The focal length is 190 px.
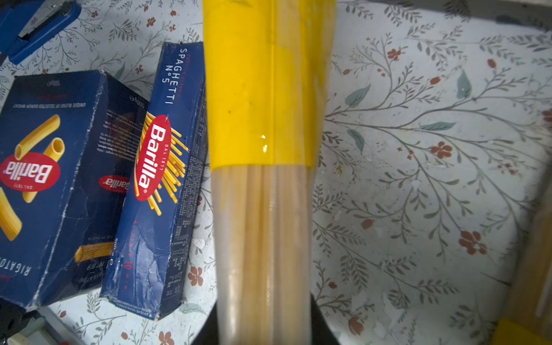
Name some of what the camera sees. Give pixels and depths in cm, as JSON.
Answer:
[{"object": "spaghetti box", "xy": [161, 179], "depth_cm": 18.7}, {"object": "plain yellow bag", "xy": [262, 113], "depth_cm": 6.3}, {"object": "rigatoni box", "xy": [44, 179], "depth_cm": 17.9}]

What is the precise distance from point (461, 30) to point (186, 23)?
1.100ft

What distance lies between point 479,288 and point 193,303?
247 millimetres

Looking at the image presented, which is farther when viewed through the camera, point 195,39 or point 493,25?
point 195,39

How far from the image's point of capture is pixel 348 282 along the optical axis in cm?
17.1

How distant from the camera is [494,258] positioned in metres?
0.154

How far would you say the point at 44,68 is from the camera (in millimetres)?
331

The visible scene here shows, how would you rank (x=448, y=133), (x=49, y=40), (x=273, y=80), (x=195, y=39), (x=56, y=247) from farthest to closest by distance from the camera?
(x=49, y=40)
(x=195, y=39)
(x=448, y=133)
(x=56, y=247)
(x=273, y=80)

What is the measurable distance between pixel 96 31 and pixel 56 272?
0.358 m

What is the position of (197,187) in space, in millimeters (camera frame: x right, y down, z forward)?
(-74, 19, 210)

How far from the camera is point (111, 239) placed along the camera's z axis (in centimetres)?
19.3

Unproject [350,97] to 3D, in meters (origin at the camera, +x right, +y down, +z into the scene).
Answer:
(0.091, -0.071, 0.208)

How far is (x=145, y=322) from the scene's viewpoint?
0.200m

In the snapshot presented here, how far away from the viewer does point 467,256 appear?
0.518ft

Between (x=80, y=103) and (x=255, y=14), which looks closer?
(x=255, y=14)

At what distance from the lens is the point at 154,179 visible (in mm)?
187

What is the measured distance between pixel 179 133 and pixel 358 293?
8.64 inches

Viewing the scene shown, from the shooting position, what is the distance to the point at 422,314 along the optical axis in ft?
0.511
